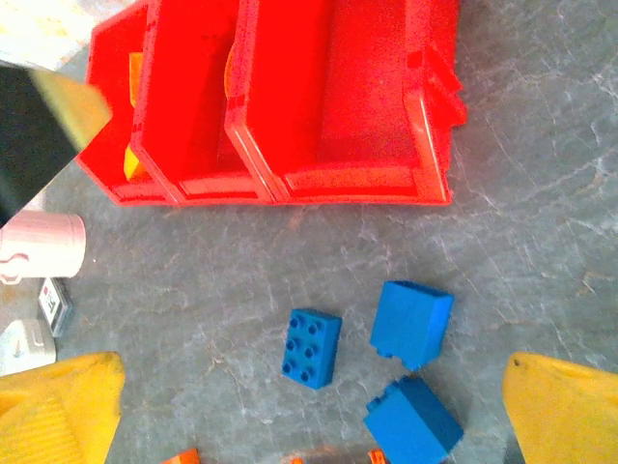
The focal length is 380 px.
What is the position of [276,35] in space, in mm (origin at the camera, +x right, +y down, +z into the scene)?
(-24, -128, 248)

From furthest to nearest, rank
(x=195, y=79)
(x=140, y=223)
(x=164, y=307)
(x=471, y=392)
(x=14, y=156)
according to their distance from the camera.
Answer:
(x=140, y=223) > (x=164, y=307) > (x=195, y=79) > (x=471, y=392) > (x=14, y=156)

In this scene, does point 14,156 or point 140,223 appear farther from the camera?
point 140,223

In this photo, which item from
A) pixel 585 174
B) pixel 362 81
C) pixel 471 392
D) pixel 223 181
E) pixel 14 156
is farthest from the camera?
pixel 223 181

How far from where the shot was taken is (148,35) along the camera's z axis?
12.39 inches

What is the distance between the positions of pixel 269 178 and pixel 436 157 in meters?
0.113

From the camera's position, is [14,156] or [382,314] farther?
[382,314]

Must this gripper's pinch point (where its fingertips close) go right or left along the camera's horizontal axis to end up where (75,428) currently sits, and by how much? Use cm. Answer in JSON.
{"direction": "left", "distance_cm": 4.8}

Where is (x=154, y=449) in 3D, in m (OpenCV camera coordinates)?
(-0.163, 0.225, 0.383)

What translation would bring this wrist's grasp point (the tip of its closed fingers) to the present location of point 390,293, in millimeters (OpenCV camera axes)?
(44, 1, 120)

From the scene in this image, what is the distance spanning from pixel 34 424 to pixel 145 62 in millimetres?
313

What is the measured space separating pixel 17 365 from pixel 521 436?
67.2 centimetres

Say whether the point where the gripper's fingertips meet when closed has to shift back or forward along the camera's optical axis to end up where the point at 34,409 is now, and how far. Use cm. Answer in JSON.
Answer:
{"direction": "back", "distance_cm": 2.8}

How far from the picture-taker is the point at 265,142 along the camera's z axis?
0.799ft

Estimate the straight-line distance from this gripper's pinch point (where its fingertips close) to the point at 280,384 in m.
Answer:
0.219

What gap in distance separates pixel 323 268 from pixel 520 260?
131 millimetres

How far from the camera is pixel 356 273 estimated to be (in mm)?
264

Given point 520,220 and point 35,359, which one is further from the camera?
point 35,359

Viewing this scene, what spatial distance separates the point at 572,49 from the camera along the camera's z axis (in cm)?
20.0

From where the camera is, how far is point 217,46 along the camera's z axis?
1.178ft

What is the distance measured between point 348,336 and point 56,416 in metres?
0.209

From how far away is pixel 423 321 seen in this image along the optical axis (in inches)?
7.89

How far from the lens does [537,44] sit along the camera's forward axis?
210mm

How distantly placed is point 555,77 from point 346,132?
13.2cm

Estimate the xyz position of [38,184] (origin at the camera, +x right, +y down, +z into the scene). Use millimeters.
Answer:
(-110, -18, 150)

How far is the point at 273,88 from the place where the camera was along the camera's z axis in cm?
24.8

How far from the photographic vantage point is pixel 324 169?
23.2 cm
